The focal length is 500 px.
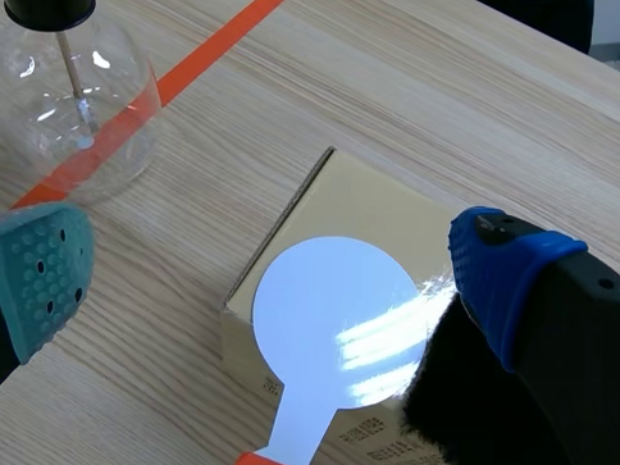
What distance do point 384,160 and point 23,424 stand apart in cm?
28.1

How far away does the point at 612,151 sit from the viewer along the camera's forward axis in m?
0.419

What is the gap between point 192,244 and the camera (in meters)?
0.322

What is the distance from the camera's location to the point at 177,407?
27.5 centimetres

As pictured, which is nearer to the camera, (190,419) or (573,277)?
(573,277)

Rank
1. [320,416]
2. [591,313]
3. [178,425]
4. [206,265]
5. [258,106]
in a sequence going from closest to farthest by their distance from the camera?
1. [591,313]
2. [320,416]
3. [178,425]
4. [206,265]
5. [258,106]

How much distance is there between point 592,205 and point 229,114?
0.290 metres

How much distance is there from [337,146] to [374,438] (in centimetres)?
21.7

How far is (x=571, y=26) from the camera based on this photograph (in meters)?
0.573

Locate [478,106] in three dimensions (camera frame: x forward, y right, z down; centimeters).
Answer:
(42.1, 14.4, -10.7)

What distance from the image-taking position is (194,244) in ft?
1.058

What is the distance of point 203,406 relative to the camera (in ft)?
0.908

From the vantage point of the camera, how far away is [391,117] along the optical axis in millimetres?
400

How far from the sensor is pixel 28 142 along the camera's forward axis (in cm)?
27.7

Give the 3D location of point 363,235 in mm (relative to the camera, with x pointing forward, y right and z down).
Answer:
(223, 24, 1)

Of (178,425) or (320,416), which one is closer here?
(320,416)

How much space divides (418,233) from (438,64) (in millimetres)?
269
